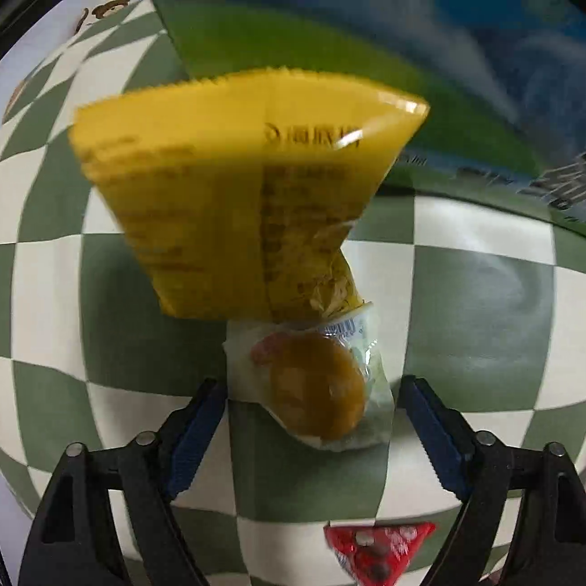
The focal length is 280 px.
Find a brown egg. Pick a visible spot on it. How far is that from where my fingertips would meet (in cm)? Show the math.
Where the fingertips would meet: at (314, 378), depth ≈ 13.1 cm
Brown egg: at (315, 377), depth ≈ 9.7 cm
Forward = object depth − fingertip depth = 9.7 − 13.1 = -3.4 cm
Right of the fingertips ≈ 0.0 cm
Down from the fingertips ≈ -0.9 cm
Distance = √(forward² + right² + down²) = √((-3.4)² + 0.0² + (-0.9)²) = 3.5 cm
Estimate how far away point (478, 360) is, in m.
0.11
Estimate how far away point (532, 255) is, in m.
0.10
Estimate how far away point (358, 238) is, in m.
0.11
